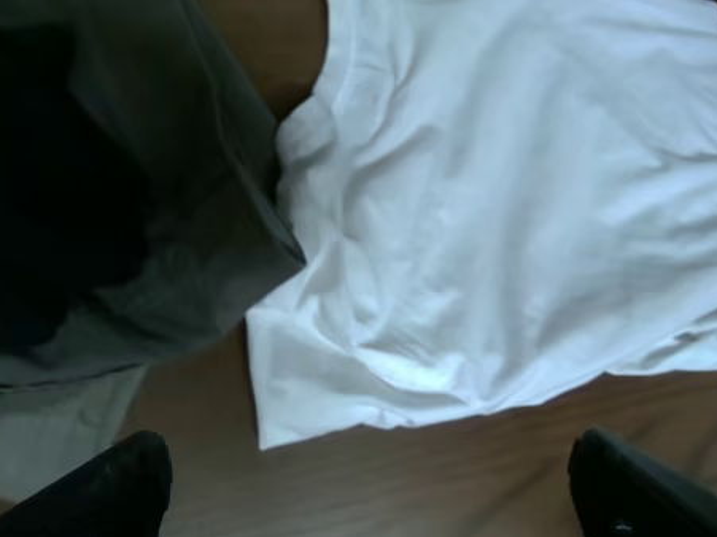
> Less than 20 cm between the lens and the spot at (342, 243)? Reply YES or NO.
NO.
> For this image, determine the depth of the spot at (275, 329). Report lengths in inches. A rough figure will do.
Approximately 13 in.
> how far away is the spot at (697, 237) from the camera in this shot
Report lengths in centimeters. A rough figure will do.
Approximately 40 cm.
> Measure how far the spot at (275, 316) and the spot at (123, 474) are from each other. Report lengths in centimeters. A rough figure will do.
Approximately 24 cm.
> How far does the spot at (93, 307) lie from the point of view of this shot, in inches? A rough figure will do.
Approximately 10 in.
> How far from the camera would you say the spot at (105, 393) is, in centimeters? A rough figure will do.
Approximately 28 cm.
